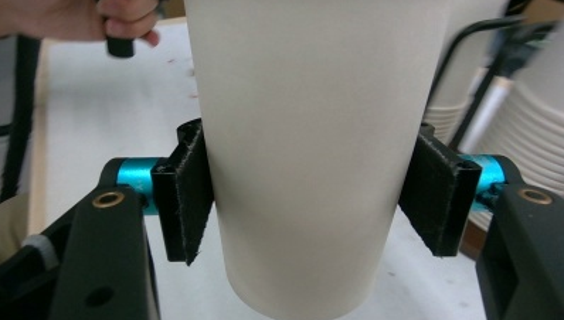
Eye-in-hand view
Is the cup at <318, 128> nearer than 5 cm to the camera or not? No.
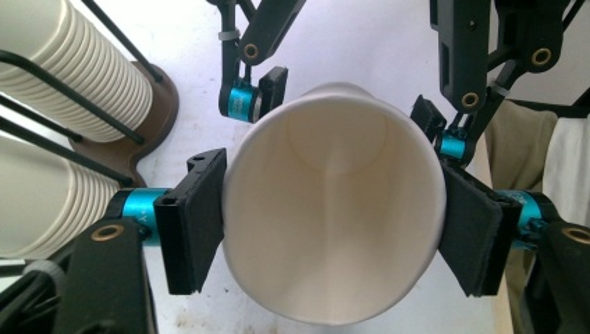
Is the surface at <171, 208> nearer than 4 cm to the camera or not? No.
